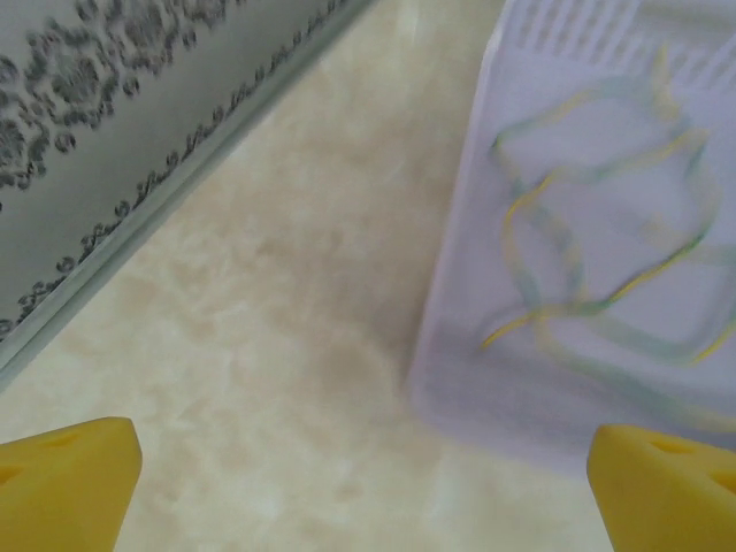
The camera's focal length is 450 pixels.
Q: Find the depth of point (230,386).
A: 0.27m
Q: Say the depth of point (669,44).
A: 0.34m
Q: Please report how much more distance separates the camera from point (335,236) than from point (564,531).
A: 0.07m
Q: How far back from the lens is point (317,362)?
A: 0.27m
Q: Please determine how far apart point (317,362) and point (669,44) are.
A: 0.35m
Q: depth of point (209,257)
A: 0.30m
